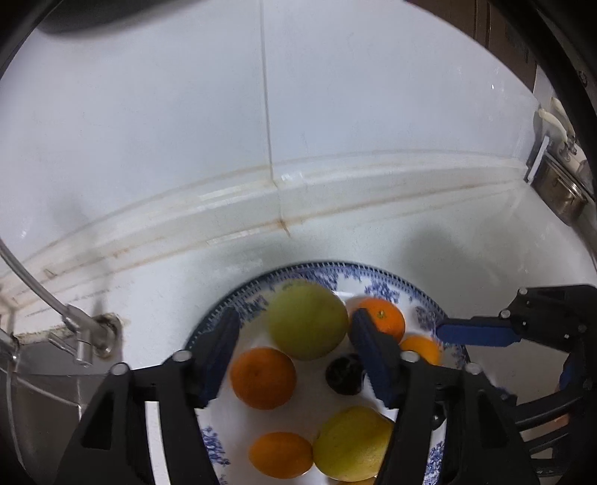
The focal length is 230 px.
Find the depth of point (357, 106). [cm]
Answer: About 18.1 cm.
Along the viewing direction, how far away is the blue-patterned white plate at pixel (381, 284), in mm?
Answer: Roughly 179 mm.
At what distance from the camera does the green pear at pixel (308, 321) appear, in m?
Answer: About 0.112 m from the camera.
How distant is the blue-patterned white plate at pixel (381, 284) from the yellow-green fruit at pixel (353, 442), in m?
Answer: Around 0.126 m.
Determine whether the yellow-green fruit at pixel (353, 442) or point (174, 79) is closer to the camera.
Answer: The yellow-green fruit at pixel (353, 442) is closest.
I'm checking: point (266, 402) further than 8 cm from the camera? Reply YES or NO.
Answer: YES
